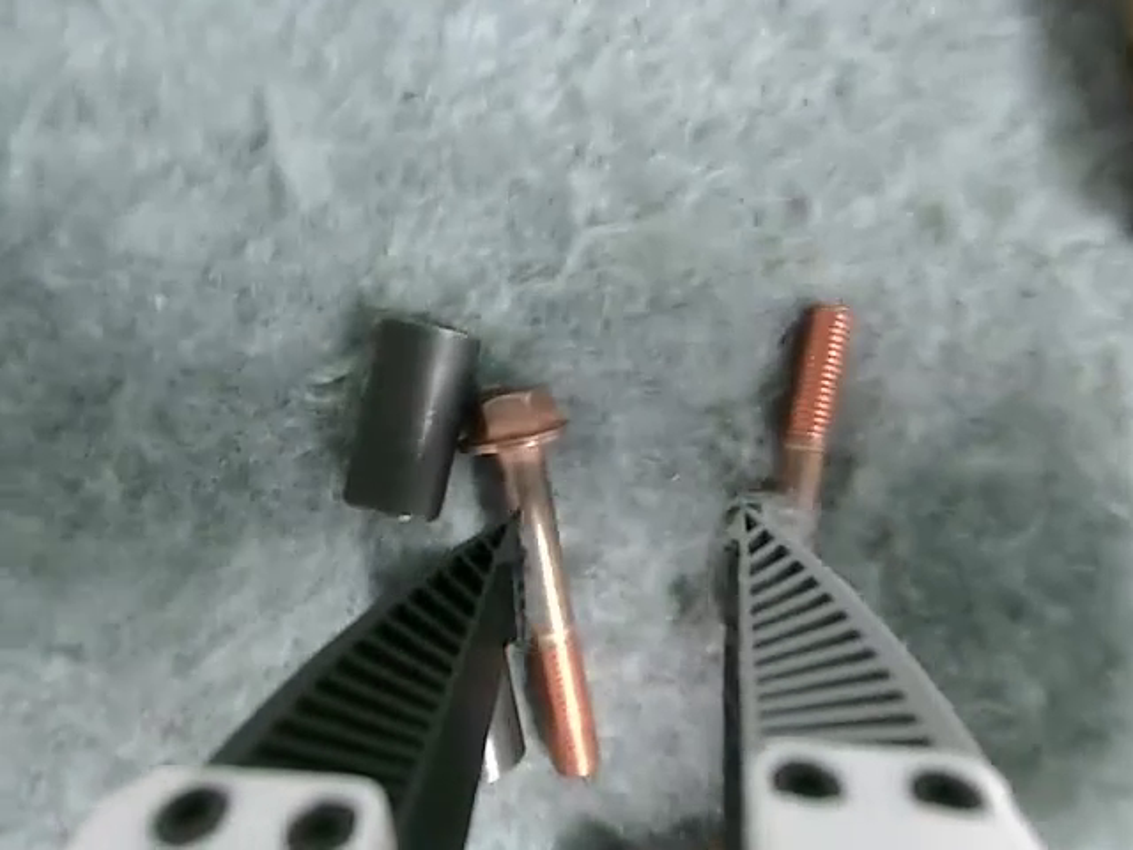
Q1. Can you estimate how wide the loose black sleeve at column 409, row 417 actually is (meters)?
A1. 0.020

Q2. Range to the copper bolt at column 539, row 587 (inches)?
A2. 5.7

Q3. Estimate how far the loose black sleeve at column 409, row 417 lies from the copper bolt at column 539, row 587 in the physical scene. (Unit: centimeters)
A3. 3.9

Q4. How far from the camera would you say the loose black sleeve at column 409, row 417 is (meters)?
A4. 0.136

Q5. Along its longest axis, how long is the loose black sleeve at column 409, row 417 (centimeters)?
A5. 3.3

